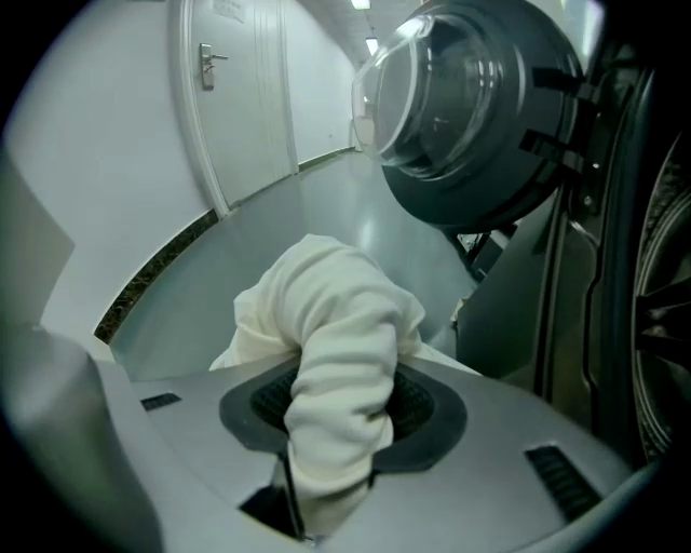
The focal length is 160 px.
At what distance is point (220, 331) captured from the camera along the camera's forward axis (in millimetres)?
383

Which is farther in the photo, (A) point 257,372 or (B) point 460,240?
(B) point 460,240

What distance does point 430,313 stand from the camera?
1.389 ft

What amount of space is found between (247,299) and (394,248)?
583mm

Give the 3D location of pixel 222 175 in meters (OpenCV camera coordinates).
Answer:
(-0.797, -0.627, 0.804)

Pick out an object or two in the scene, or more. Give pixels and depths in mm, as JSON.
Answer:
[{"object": "thick roll", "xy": [335, 358], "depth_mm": 75}]

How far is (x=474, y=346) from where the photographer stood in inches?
10.51

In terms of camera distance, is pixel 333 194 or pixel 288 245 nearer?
pixel 288 245

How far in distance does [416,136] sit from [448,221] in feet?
0.502

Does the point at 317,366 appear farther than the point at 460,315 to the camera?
No

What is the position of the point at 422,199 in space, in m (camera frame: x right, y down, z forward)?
(0.155, -0.151, 0.300)

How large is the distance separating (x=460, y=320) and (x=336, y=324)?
411mm

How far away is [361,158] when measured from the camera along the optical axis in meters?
2.345

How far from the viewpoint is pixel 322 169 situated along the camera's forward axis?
172.9 cm

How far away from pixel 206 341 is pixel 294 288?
18.66 inches

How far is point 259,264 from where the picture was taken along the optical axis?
57.4cm

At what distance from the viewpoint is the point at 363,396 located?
0.215 ft

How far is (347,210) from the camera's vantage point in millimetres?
882
